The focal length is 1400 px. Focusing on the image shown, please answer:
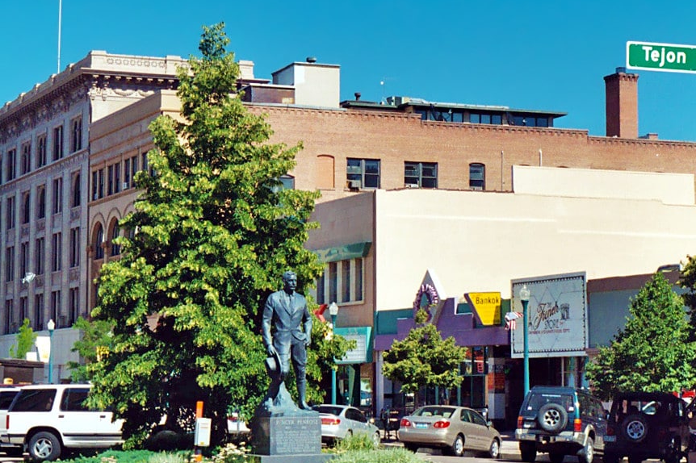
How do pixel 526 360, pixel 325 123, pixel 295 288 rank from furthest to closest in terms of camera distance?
pixel 325 123 > pixel 526 360 > pixel 295 288

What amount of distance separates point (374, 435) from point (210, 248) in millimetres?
9699

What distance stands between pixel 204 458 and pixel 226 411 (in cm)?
327

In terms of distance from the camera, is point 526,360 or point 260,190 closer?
point 260,190

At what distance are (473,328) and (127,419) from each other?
87.4ft

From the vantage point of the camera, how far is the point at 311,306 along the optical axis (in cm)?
3186

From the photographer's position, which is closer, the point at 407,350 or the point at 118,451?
the point at 118,451

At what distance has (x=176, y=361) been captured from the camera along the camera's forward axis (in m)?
31.5

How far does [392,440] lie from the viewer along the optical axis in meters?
50.2

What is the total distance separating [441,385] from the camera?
173ft

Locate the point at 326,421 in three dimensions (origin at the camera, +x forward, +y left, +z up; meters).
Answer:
(41.17, 0.62, -5.58)

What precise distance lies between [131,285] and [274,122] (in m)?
46.0

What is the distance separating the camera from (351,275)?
66.6 m

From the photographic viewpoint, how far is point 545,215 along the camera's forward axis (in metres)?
66.8

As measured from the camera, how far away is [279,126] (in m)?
77.0

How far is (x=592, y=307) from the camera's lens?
50729mm

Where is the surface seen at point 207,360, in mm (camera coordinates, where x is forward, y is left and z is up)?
(31038, 3088, -2840)

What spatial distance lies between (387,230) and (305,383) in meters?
35.6

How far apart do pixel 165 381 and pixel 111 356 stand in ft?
4.53

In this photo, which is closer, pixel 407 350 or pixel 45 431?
pixel 45 431

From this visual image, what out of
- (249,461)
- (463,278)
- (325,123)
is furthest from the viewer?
(325,123)

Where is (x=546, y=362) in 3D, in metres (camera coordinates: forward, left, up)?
(54.90, -7.80, -5.17)

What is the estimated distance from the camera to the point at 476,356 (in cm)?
5703
